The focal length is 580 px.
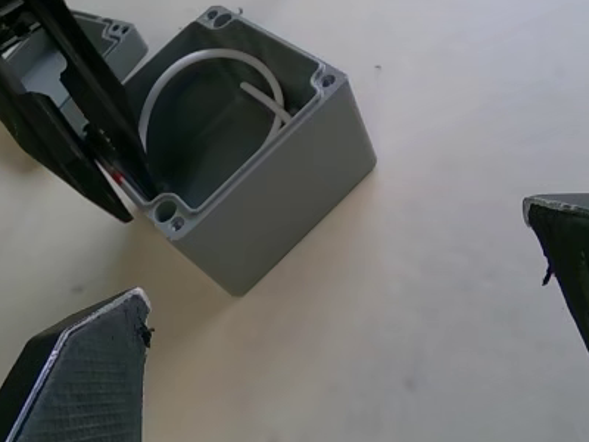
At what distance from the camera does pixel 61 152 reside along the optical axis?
0.18m

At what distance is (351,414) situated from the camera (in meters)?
0.15

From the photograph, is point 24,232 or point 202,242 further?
point 24,232

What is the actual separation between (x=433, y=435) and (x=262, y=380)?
5.2 cm

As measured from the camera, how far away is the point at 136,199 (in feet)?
0.61

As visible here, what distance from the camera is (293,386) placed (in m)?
0.17

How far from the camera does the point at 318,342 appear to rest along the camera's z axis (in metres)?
0.17

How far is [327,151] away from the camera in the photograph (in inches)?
7.18

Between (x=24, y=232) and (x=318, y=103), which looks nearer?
(x=318, y=103)

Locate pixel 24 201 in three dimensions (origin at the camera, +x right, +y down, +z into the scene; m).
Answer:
(-0.125, -0.009, 0.266)

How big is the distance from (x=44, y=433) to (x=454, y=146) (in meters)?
0.16

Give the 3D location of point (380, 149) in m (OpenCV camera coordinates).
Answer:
(0.030, -0.024, 0.201)

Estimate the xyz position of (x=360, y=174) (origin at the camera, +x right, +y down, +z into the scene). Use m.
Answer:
(0.022, -0.015, 0.196)

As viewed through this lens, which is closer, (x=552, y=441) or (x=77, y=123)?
(x=552, y=441)

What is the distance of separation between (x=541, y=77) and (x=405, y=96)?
1.82 inches

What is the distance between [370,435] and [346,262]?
54mm

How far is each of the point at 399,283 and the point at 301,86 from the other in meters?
0.07

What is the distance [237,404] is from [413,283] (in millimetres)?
63

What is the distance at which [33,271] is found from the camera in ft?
0.79

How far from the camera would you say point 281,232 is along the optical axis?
0.19m

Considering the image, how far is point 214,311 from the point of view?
0.19 metres
